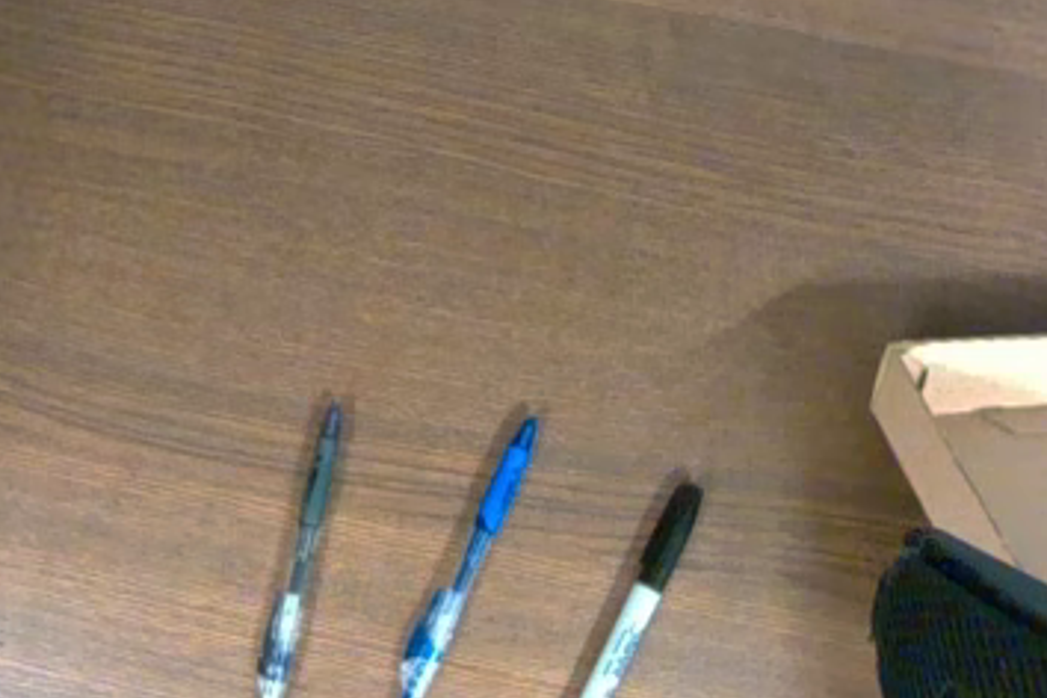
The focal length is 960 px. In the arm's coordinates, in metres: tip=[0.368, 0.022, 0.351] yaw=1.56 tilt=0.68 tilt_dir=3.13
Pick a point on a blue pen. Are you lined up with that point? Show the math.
Blue pen: pixel (430, 643)
Spot straight below the gripper: (421, 488)
Offset right in the picture ≈ 0.006 m
Offset up in the picture ≈ -0.067 m
Picture right, in the arm's axes = (cos(yaw), sin(yaw)) = (cos(1.56), sin(1.56)) = (0.011, 1.000)
Picture up, in the arm's axes = (-sin(yaw), cos(yaw)) = (-1.000, 0.011)
Move = offset right · picture right + offset up · picture up = 0.006 · (0.011, 1.000) + (-0.067) · (-1.000, 0.011) = (0.067, 0.005) m
Goal = tip + move = (0.368, 0.022) + (0.067, 0.005) = (0.435, 0.027) m
Distance to move = √(0.067² + 0.005²) = 0.067 m
Lined up (within 0.02 m)? 0.067 ≥ 0.02, so no
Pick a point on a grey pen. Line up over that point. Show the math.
Grey pen: pixel (285, 625)
Spot straight below the gripper: (421, 488)
Offset right in the picture ≈ -0.060 m
Offset up in the picture ≈ -0.061 m
Picture right, in the arm's axes = (cos(yaw), sin(yaw)) = (cos(1.56), sin(1.56)) = (0.011, 1.000)
Picture up, in the arm's axes = (-sin(yaw), cos(yaw)) = (-1.000, 0.011)
Move = offset right · picture right + offset up · picture up = -0.060 · (0.011, 1.000) + (-0.061) · (-1.000, 0.011) = (0.060, -0.061) m
Goal = tip + move = (0.368, 0.022) + (0.060, -0.061) = (0.428, -0.039) m
Distance to move = √(0.060² + (-0.061)²) = 0.086 m
Already lined up (within 0.02 m)? 0.086 ≥ 0.02, so no
